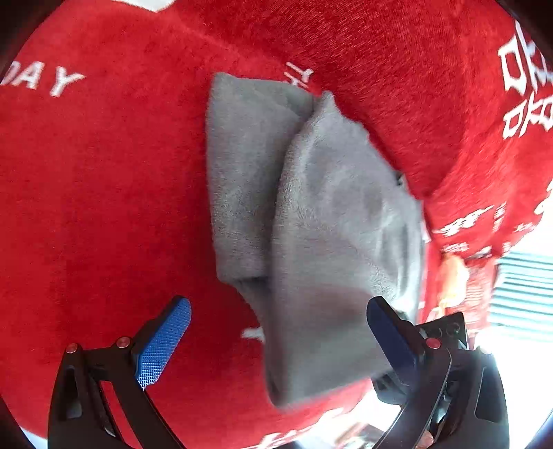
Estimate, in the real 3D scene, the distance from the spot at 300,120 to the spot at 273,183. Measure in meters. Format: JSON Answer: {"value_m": 0.082}
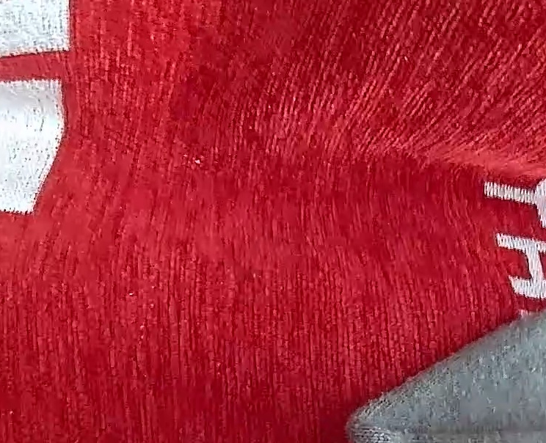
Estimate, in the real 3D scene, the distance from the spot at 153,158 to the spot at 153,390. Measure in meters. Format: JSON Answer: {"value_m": 0.073}
